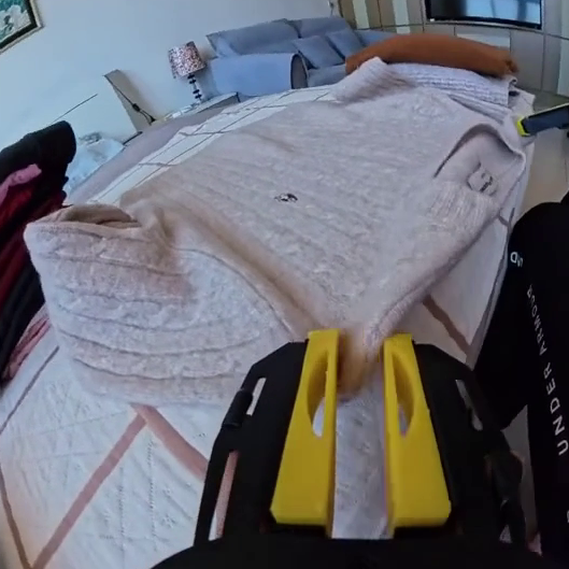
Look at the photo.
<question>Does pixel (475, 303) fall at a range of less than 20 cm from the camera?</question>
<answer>No.</answer>
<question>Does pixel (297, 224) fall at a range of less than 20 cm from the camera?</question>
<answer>No.</answer>
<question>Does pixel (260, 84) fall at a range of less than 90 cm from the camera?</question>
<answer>No.</answer>
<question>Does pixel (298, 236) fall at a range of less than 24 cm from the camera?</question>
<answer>No.</answer>
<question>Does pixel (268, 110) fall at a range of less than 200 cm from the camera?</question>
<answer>Yes.</answer>
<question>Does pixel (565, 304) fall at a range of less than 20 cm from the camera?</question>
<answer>No.</answer>
